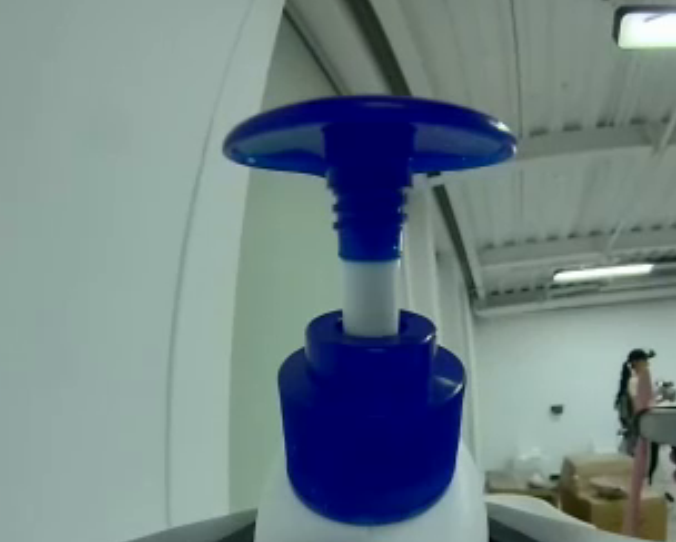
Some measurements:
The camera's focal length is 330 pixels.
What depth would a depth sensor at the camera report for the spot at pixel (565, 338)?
Maybe 4.10 m.
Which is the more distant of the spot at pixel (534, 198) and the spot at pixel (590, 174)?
The spot at pixel (534, 198) lies farther out.
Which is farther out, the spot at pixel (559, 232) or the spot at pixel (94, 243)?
I think the spot at pixel (559, 232).
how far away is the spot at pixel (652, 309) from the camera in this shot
I'd estimate 3.68 m.
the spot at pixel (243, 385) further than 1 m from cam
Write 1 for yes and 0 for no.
0
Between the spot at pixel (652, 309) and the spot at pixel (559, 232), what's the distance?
About 2.27 m apart.
